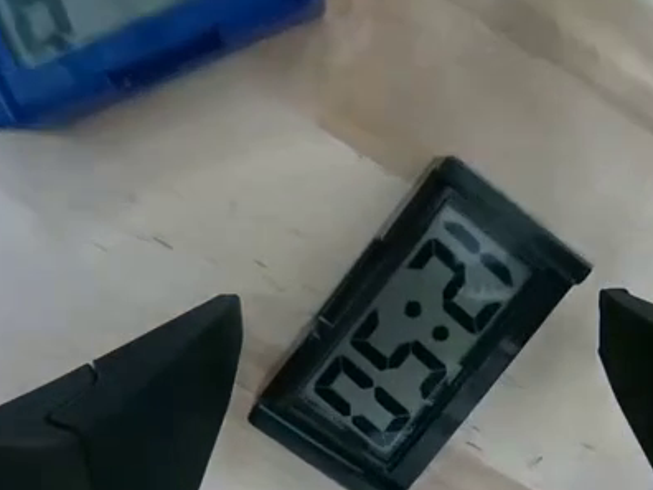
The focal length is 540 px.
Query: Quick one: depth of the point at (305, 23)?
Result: The camera is 106 millimeters from the point at (305, 23).
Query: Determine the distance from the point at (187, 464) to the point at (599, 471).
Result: roughly 90 millimeters
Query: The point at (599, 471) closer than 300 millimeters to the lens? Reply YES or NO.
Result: YES
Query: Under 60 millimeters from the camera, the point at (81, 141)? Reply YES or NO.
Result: NO
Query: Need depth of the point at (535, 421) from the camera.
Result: Somewhere near 115 millimeters.
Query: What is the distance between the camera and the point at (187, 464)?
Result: Looks like 86 millimeters.
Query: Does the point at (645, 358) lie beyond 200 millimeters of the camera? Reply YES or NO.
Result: NO
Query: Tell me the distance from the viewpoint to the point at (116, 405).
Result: Depth: 67 millimeters.
